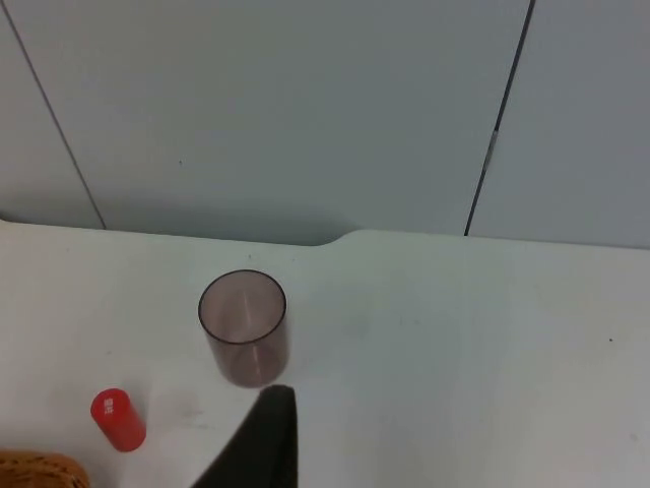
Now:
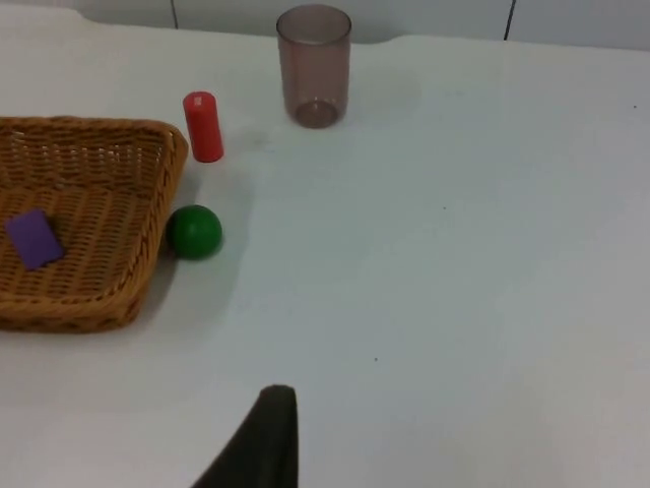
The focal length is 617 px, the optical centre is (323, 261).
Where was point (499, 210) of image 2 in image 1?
out of view
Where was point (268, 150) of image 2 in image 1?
[199, 427]
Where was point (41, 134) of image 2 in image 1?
out of view
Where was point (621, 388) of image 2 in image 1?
out of view
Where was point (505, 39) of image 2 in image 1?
[466, 234]
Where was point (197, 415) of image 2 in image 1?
out of view
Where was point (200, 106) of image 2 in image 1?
[111, 413]
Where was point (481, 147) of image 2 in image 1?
[441, 412]
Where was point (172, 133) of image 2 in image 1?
[75, 478]
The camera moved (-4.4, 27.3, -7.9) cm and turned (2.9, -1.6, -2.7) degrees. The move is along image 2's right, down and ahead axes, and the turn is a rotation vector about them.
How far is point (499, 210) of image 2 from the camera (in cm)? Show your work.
Same point in image 1: out of view, so can't triangulate
Depth ≈ 54.5 cm
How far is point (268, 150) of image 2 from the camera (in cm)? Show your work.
Same point in image 1: (199, 427)
Lens distortion: small
With the camera's turn undone = (199, 427) rotated by (-2.9, 1.6, 2.7) degrees = (207, 454)
Disparity in y = 454 - 150 = 304 px
Pixels from centre = 454 - 261 = 193 px
Depth = (focal length × move down - pixels from centre × move ahead) / disparity = (617 × 27.3 - 193 × (-7.9)) / 304 = (16844.1 - (-1524.7)) / 304 = 18368.8 / 304 = 60.4 cm
